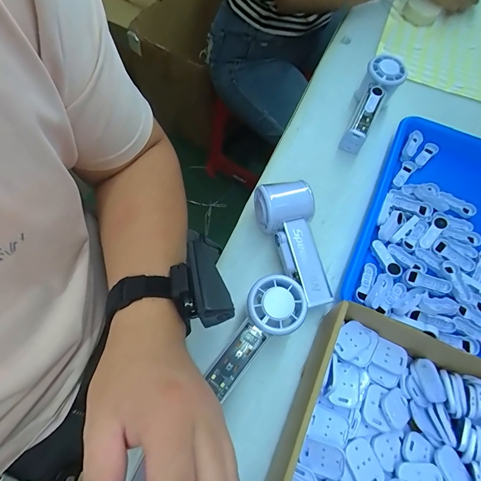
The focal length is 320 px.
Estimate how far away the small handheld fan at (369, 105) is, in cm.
46.7
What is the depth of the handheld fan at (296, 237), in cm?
37.1
